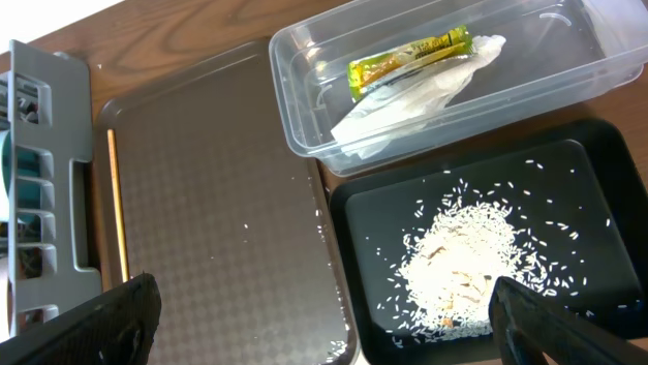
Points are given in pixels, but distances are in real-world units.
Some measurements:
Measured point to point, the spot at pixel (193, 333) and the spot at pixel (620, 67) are 49.0cm apart.
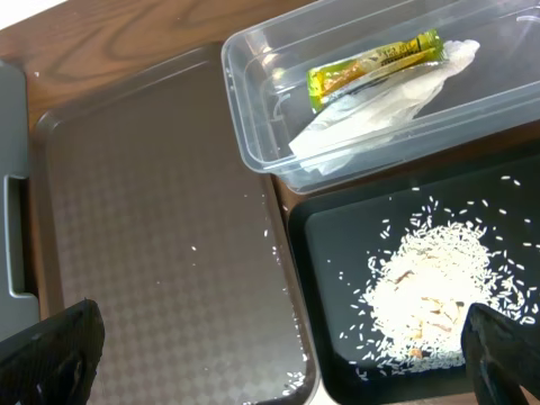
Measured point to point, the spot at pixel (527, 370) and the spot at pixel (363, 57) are 34.5cm apart.
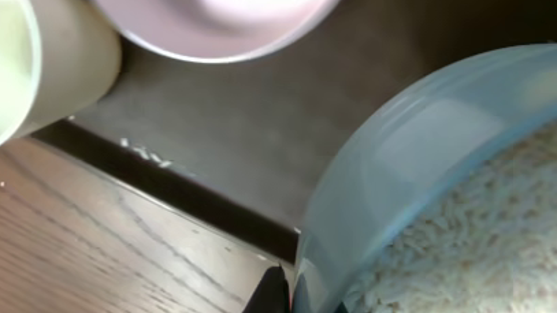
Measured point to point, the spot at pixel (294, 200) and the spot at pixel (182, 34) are 10.0cm apart.
